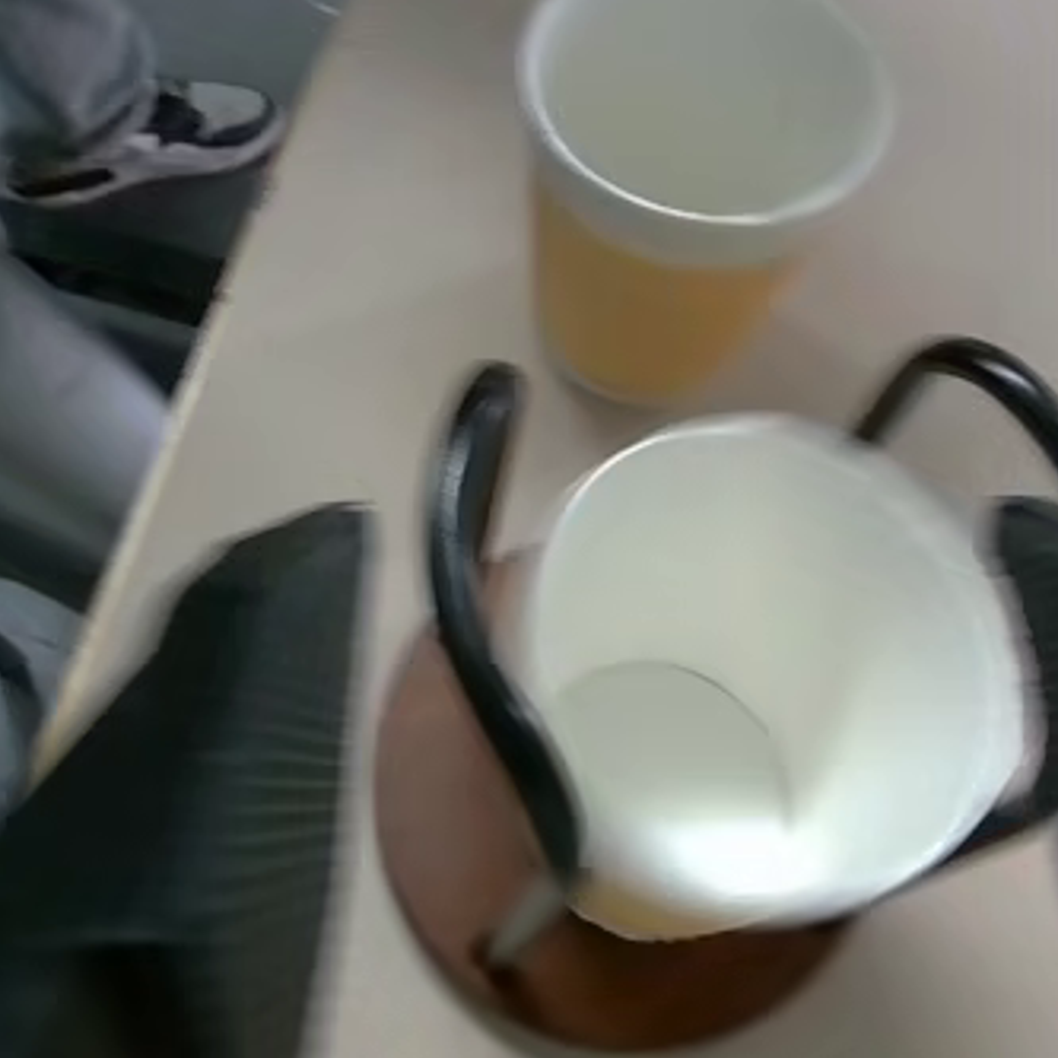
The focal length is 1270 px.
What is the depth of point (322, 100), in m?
0.343
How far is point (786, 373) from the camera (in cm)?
31.5
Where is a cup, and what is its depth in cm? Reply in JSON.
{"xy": [710, 106], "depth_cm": 28.4}
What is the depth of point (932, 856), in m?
0.162
